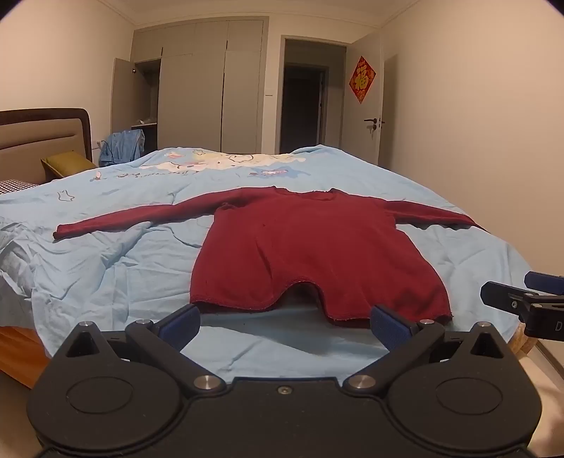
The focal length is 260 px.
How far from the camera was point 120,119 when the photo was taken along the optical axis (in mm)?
2700

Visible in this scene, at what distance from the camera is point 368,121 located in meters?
2.493

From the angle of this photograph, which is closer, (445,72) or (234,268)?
(234,268)

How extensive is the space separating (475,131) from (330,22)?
252.4 cm

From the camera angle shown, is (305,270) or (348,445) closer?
(348,445)

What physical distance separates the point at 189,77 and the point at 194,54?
1.102 feet

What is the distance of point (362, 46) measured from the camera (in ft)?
7.731

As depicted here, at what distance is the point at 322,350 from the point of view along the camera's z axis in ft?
0.853

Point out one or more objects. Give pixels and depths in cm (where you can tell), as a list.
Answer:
- open doorway (303, 105): 448.6 cm
- bed stand grey wardrobes (208, 91): 284.8 cm
- blue garment (121, 146): 249.2 cm
- light blue bedspread (105, 267): 30.4 cm
- olive pillow (67, 163)
- padded headboard (38, 141)

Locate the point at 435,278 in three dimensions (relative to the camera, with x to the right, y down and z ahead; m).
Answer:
(0.216, 0.051, 0.348)

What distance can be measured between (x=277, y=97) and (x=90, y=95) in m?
2.315

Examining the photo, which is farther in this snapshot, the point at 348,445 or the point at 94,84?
the point at 94,84

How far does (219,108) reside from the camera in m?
2.950

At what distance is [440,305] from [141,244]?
469mm

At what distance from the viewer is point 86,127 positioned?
1.772 metres

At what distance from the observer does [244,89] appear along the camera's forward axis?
9.469ft

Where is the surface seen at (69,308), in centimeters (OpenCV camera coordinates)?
(-25.7, 7.5, 21.9)

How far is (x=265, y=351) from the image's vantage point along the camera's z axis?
0.248 m
